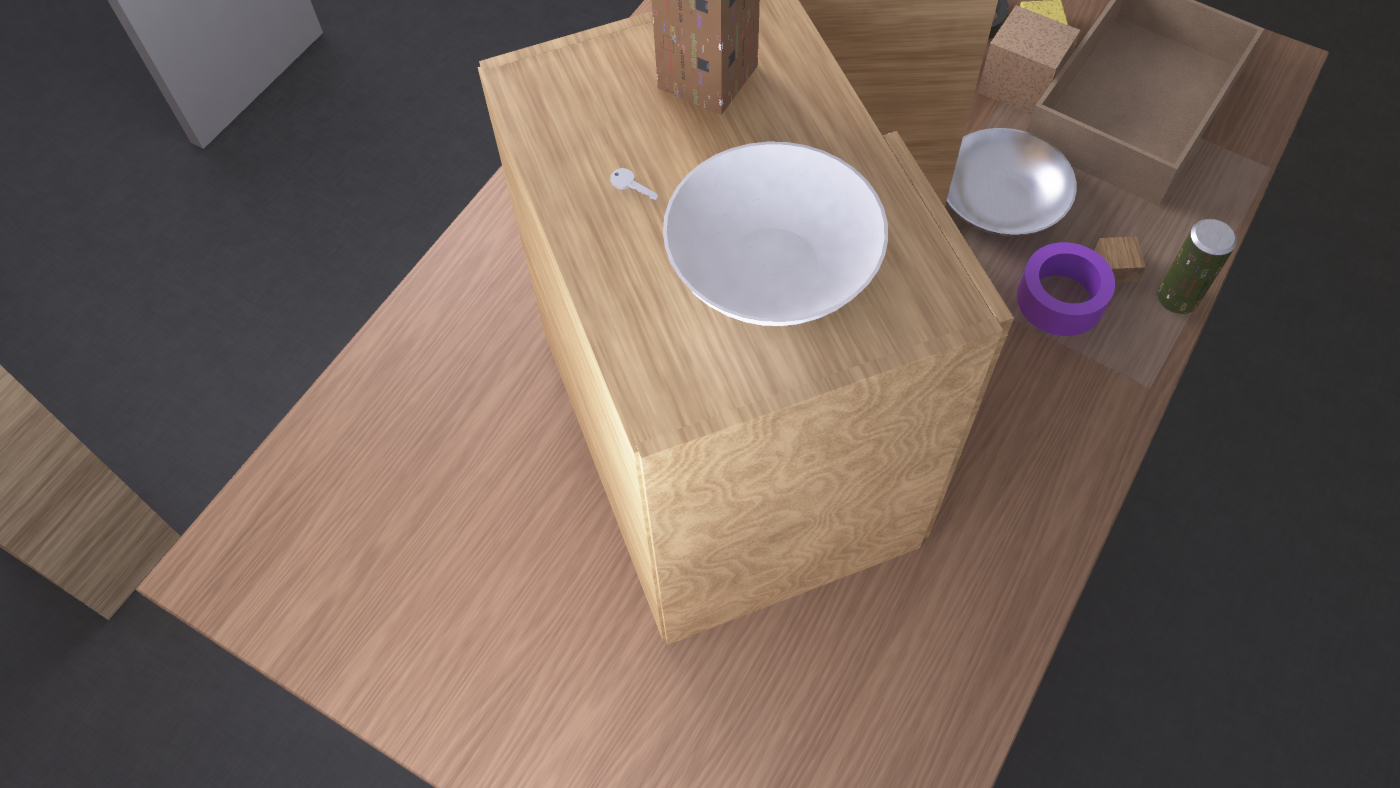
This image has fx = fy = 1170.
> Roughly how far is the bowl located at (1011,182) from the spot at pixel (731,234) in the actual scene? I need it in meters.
approximately 0.74 meters
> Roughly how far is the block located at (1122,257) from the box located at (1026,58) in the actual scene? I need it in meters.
approximately 0.31 meters
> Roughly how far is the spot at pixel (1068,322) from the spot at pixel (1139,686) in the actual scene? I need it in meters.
approximately 0.93 meters
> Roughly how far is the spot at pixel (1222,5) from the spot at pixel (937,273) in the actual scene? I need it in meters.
approximately 2.37 meters
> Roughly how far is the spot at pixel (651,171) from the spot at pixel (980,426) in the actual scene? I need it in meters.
approximately 0.59 meters
